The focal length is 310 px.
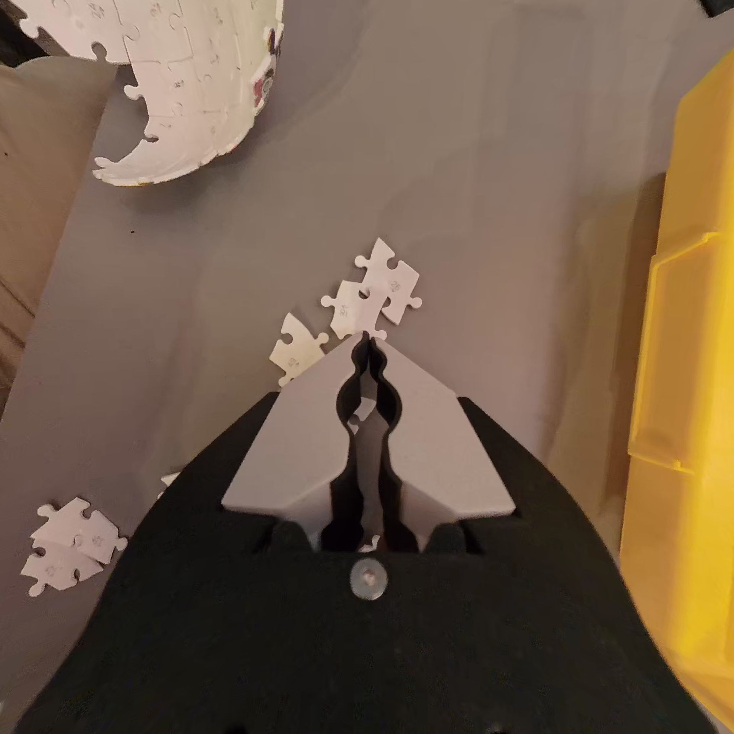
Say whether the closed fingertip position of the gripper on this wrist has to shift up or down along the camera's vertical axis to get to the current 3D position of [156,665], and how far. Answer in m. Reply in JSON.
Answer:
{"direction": "down", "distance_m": 0.054}

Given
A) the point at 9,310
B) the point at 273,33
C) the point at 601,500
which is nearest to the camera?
the point at 273,33

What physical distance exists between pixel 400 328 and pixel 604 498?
0.417ft

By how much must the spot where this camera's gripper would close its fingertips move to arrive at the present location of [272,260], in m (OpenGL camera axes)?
(-0.050, 0.040, -0.008)

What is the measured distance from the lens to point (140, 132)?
0.164 meters

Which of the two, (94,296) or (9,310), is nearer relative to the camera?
(94,296)

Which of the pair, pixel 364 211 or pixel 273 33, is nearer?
pixel 273 33

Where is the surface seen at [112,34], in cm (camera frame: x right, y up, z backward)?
(-11.9, 15.5, -14.4)

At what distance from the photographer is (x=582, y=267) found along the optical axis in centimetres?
15.0

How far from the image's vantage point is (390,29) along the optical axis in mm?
158

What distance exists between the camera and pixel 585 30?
15.2 centimetres

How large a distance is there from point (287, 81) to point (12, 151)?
198 millimetres

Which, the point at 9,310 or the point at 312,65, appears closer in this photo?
the point at 312,65

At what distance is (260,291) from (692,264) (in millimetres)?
176

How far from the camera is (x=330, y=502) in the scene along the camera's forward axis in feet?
0.229

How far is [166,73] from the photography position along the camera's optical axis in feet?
0.494

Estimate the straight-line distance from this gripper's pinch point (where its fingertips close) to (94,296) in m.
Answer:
0.149

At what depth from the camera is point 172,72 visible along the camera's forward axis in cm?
15.0

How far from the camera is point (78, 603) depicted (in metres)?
0.161

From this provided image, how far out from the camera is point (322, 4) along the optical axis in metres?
0.160

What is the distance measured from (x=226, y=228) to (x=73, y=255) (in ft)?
0.279

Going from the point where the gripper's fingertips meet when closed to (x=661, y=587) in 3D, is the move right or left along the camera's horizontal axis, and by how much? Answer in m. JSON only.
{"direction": "right", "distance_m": 0.098}

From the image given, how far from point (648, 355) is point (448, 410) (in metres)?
0.092

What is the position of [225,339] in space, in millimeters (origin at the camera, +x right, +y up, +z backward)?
(-74, 14, -161)

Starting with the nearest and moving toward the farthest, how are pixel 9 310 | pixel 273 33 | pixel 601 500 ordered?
pixel 273 33
pixel 601 500
pixel 9 310

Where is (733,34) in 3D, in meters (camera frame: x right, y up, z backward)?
(0.186, 0.169, -0.156)

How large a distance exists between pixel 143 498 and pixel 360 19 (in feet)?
0.895
